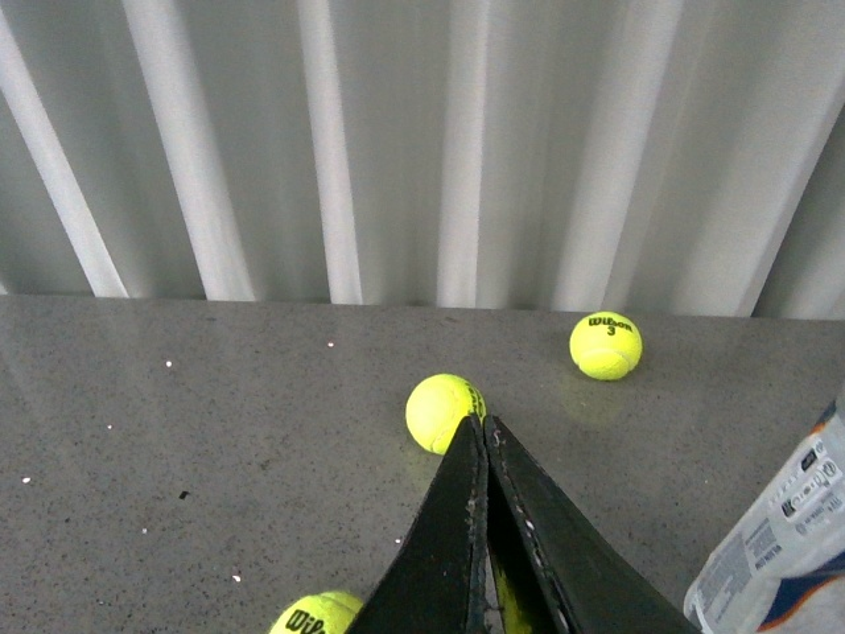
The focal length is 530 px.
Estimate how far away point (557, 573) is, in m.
0.06
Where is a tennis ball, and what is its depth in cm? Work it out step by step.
Location: (605, 342)
Edges: (571, 346), (642, 346)
Span in pixels = 642 - 571 = 71 px
Actual span ≈ 6.7 cm
Distance from the camera = focal length × actual span / span in pixels = 530 × 6.7 / 71 = 50.0 cm
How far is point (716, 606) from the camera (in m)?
0.28
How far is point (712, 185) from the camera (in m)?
0.57
